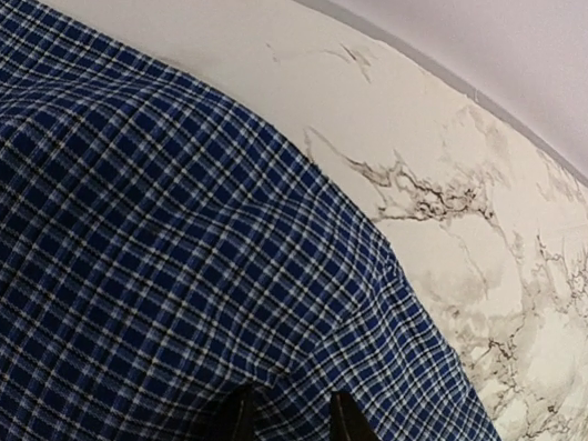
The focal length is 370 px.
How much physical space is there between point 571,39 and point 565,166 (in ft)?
0.49

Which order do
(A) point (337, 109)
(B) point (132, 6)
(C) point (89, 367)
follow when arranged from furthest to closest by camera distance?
1. (A) point (337, 109)
2. (B) point (132, 6)
3. (C) point (89, 367)

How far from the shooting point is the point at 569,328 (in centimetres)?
22.8

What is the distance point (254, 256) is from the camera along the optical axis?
3.93 inches

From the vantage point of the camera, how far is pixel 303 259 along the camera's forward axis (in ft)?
0.35

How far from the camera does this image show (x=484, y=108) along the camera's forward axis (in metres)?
0.20

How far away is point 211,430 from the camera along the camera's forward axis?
0.240 ft

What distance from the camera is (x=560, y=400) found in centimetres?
21.0

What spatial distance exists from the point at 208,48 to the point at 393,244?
0.313 feet

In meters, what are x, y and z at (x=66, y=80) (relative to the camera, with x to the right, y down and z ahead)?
(-0.062, -0.038, 0.085)

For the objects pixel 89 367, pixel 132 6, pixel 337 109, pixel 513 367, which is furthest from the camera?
pixel 513 367

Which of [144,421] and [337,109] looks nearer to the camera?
[144,421]

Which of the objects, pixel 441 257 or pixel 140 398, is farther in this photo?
pixel 441 257

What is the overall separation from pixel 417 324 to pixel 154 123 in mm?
112

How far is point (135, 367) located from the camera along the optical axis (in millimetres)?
78

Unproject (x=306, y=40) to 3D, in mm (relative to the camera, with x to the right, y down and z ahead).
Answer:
(5, -69, 133)

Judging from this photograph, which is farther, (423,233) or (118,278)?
(423,233)

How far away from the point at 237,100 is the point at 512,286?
0.562 feet

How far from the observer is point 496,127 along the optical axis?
20.2cm

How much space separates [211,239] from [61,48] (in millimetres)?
72

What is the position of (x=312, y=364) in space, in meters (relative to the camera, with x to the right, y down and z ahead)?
(0.005, 0.041, 0.102)

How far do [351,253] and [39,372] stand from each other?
0.10 m

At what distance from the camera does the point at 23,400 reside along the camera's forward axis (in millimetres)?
61
